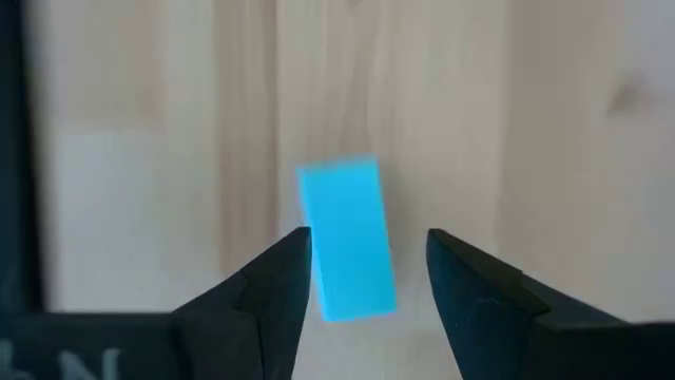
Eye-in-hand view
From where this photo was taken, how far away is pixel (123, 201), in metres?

0.142 metres

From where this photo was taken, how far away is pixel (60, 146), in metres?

0.139 metres

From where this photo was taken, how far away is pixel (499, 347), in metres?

0.068 metres

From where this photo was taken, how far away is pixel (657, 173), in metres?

0.145 metres

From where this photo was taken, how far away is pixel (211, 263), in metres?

0.143 metres

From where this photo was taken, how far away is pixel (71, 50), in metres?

0.137 metres

